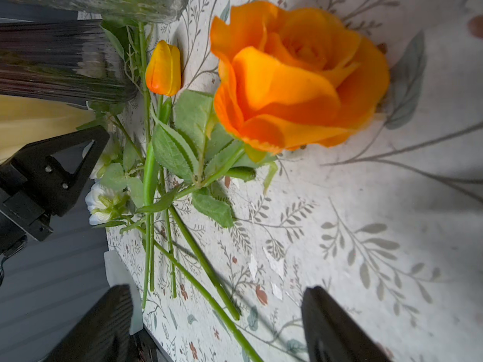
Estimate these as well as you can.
From the wrist cam's viewpoint, getting the tool on the orange tulip near x=164, y=66 means going up.
Projected onto the approach axis, the distance from the fingertips to the green stem near x=228, y=322 comes to 7 cm.
For the jaws to reach the orange rose near x=303, y=73, they need to travel 3 cm right, 7 cm up and 2 cm forward.
To aim directly at the green stem near x=228, y=322, the end effector must shift, in its own camera frame, down.
For the fingers to line up with the orange tulip near x=164, y=66, the hand should shift 5 cm left.
